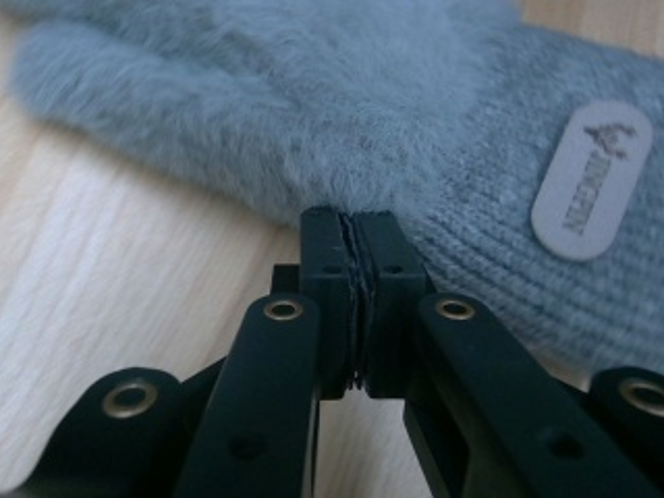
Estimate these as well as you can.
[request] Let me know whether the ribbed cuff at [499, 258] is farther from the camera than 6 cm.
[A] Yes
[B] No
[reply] [A] Yes
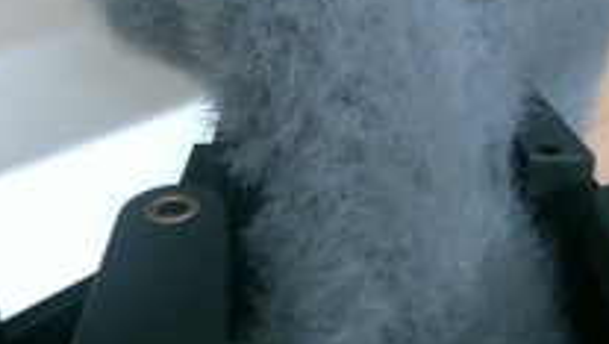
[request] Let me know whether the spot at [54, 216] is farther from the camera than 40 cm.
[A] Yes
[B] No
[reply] [B] No
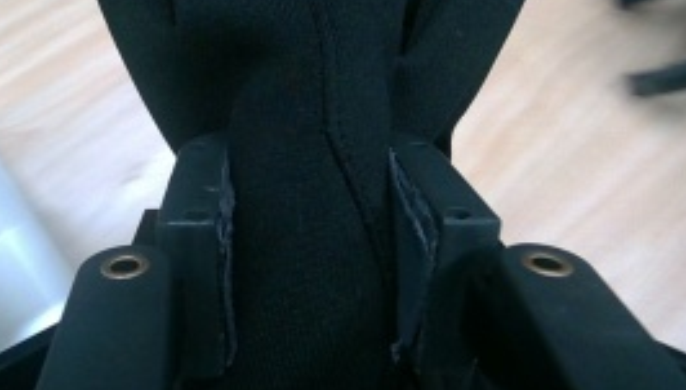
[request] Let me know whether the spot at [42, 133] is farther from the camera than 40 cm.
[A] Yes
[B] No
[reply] [B] No
